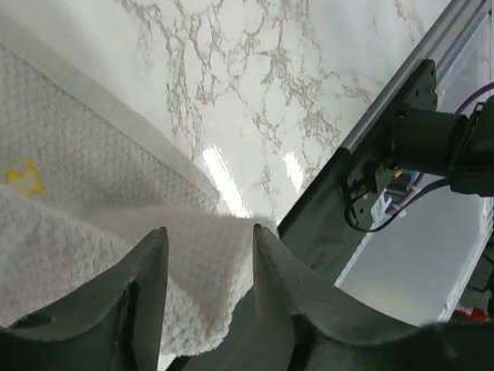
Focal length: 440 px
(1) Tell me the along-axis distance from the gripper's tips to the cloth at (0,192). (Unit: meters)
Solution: 0.024m
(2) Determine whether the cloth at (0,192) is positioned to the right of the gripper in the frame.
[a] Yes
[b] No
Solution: b
